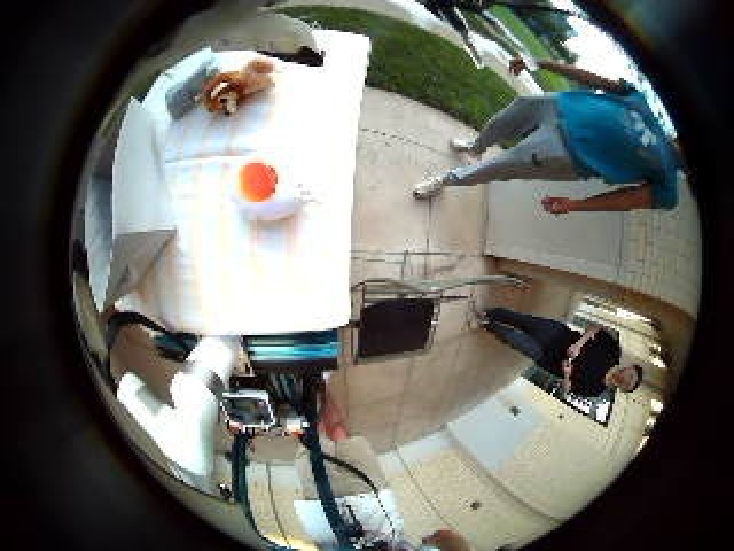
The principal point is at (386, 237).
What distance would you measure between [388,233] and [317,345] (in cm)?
84.1

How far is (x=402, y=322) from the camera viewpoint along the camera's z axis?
2.256 ft

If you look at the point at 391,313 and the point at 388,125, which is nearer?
the point at 391,313

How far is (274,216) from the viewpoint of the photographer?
21.7cm

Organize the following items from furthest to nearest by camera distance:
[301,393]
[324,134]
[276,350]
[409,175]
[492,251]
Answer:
[492,251], [409,175], [301,393], [276,350], [324,134]

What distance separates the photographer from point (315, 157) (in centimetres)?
25.9

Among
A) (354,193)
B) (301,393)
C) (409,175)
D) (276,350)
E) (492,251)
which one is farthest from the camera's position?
(492,251)

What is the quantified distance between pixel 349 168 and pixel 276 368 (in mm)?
486

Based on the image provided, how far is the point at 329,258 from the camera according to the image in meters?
0.29

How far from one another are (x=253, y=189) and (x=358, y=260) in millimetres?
881

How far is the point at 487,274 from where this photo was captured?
1.55 meters

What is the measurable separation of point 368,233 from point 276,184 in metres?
0.86

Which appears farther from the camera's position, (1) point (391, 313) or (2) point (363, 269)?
(2) point (363, 269)

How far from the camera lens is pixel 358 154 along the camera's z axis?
96.9 centimetres

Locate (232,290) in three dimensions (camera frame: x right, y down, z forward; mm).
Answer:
(-260, 64, 232)

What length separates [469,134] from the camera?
1.27 m

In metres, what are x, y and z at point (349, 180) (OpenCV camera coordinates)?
(-0.060, -0.128, 0.288)

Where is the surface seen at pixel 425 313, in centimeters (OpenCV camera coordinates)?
(18.3, 26.5, 72.7)

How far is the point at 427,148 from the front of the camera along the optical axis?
113.7cm

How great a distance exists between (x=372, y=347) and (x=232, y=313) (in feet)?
1.81

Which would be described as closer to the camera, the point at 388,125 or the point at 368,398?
the point at 388,125

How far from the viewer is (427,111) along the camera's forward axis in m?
1.09

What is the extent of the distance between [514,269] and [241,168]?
5.801ft
